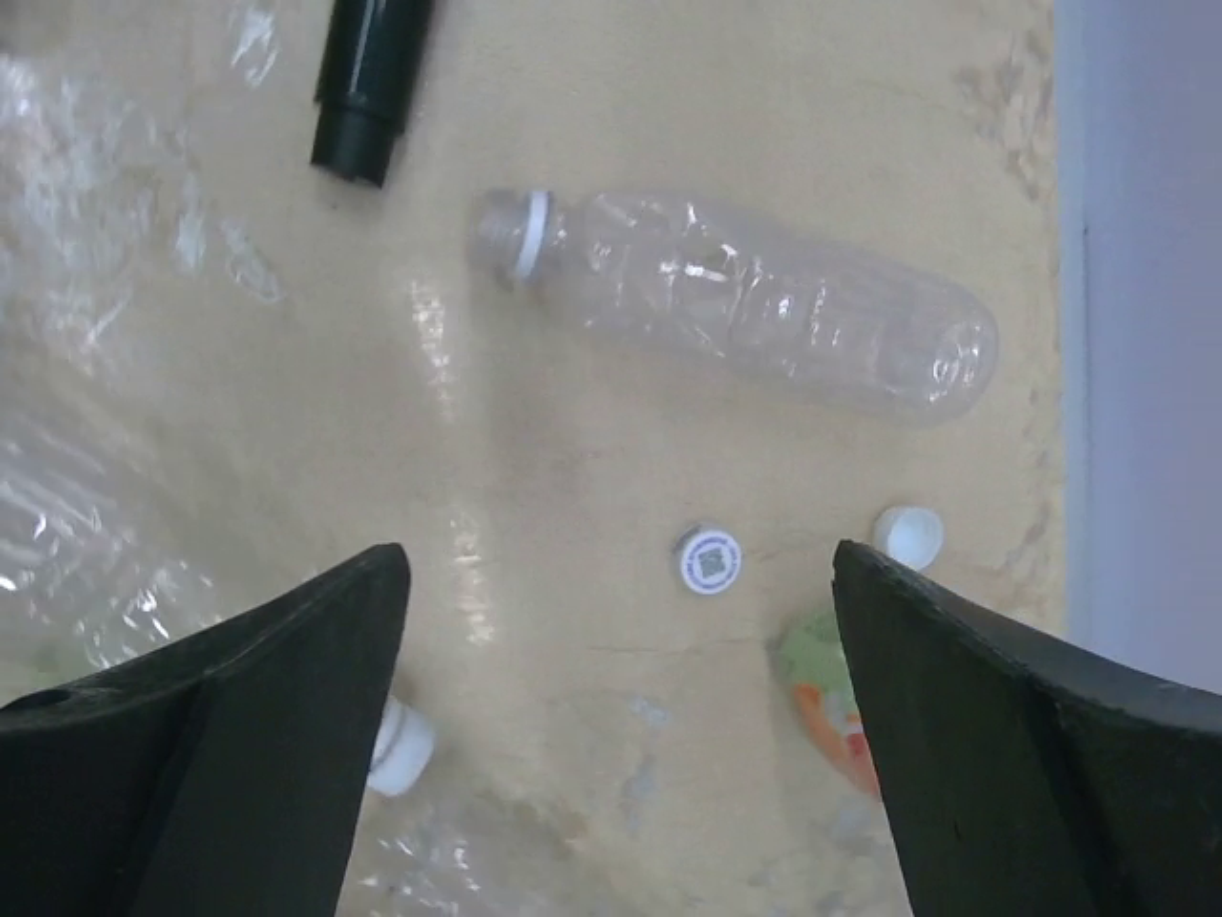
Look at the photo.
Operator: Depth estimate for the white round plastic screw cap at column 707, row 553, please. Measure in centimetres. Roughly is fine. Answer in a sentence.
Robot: From where the picture was taken, the white round plastic screw cap at column 707, row 553 is about 33 centimetres away.
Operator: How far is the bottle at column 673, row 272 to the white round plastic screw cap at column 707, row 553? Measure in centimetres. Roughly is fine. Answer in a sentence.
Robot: The distance of the bottle at column 673, row 272 from the white round plastic screw cap at column 707, row 553 is about 12 centimetres.
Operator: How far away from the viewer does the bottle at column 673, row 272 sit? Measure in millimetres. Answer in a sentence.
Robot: The distance from the camera to the bottle at column 673, row 272 is 317 millimetres.
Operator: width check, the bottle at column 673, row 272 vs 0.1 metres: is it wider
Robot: no
